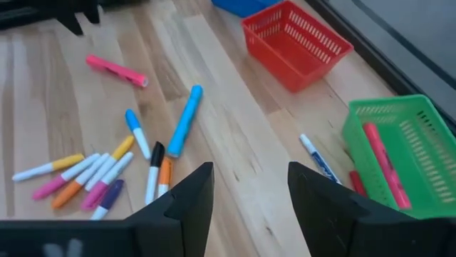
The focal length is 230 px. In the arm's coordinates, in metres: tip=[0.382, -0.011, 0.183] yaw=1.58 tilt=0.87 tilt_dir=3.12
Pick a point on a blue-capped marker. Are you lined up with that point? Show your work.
Blue-capped marker: pixel (318, 158)
Spot straight below the gripper: (232, 224)
Offset right in the picture: about 0.119 m
Offset up in the picture: about 0.084 m
Picture right, in the arm's axes = (cos(yaw), sin(yaw)) = (cos(1.58), sin(1.58)) = (-0.009, 1.000)
Picture up, in the arm's axes = (-sin(yaw), cos(yaw)) = (-1.000, -0.009)
Move = offset right * picture right + offset up * picture up = 0.119 * (-0.009, 1.000) + 0.084 * (-1.000, -0.009) = (-0.085, 0.118) m
New position = tip + move = (0.382, -0.011) + (-0.085, 0.118) = (0.297, 0.107) m
Distance to move = sqrt((-0.085)^2 + 0.118^2) = 0.145 m
Lined up (within 0.02 m)? 0.145 >= 0.02, so no
